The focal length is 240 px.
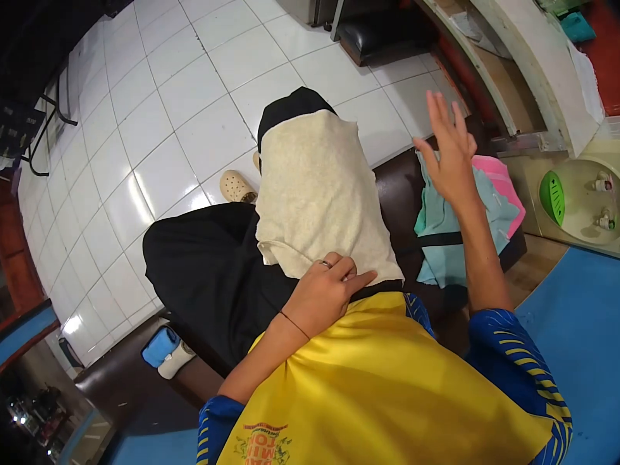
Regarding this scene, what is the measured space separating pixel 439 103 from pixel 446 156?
86 mm

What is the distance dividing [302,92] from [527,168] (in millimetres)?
889

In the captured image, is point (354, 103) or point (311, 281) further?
point (354, 103)

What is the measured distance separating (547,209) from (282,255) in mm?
738

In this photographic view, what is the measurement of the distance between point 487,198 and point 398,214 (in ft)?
0.68

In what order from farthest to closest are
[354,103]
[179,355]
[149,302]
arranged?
[149,302], [354,103], [179,355]

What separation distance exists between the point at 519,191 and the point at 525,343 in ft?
2.08

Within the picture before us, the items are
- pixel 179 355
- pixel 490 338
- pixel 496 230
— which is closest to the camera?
pixel 490 338

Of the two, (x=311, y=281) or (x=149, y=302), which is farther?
(x=149, y=302)

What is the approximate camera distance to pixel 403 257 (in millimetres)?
441

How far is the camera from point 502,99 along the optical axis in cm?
33.4

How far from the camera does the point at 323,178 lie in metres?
0.34

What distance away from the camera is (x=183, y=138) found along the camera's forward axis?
0.94 metres

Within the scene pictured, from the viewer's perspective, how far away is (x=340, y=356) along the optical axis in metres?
0.25

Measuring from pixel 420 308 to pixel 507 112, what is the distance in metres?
0.47

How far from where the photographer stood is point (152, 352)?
0.45 m

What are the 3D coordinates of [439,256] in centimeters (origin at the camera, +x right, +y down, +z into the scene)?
(24.3, 4.4, 39.9)

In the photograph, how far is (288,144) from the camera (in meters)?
0.36

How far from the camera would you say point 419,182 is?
42.2 centimetres

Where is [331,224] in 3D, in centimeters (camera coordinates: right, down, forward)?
(3.1, -1.2, 34.3)

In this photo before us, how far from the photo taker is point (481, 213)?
255 mm

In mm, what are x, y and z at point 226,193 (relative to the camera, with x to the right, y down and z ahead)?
(-337, -157, 906)

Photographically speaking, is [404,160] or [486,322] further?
[404,160]
